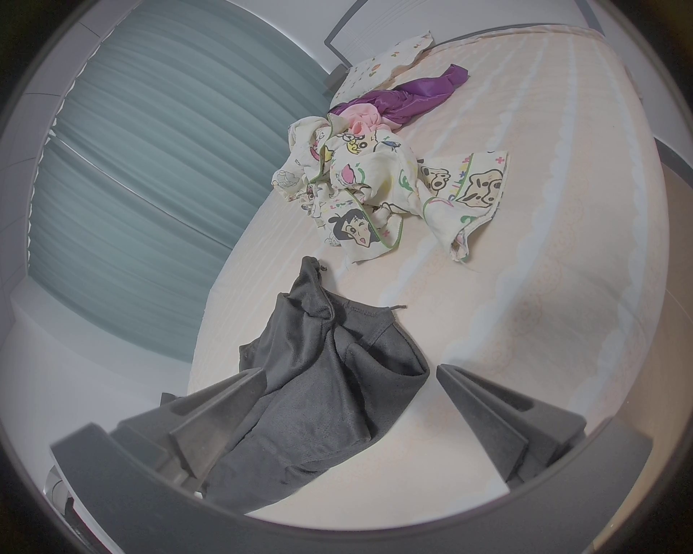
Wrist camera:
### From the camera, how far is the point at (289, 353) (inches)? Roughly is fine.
7

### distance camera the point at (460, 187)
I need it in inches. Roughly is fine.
6

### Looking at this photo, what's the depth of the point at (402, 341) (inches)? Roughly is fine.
5

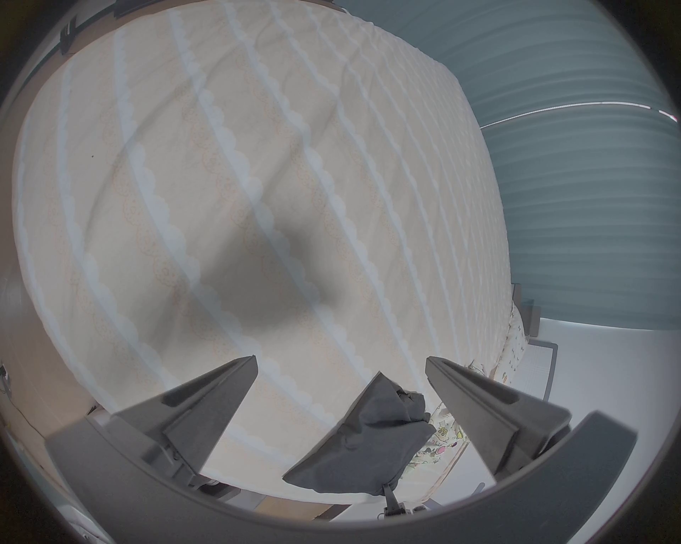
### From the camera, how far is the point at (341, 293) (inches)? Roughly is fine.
8

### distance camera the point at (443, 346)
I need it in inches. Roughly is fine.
14

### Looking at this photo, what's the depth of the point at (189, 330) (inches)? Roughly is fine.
5

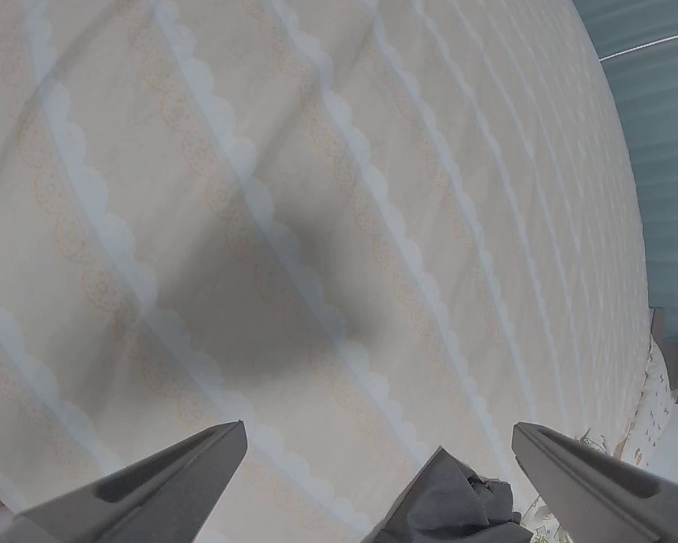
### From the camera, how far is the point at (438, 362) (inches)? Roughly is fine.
9

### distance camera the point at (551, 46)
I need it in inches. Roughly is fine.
15

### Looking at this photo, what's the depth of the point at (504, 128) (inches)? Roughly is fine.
11

